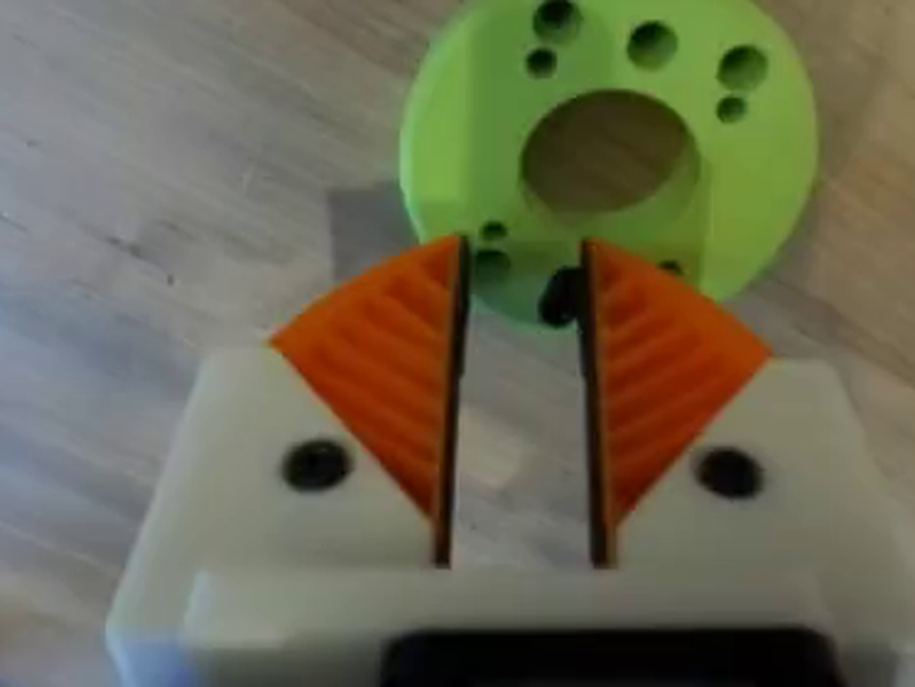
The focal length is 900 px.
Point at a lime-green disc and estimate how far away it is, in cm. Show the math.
Position in the image: (683, 77)
Opposite edges: (399, 164), (813, 97)
Size in pixels = √((813 - 399)² + (164 - 97)²) = 419 px
Real size ≈ 9.5 cm
Depth = focal length · real size / size in pixels = 900 · 9.5 / 419 = 20.4 cm
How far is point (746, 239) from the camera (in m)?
0.21
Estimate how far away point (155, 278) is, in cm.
22.4
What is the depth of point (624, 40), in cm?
19.7
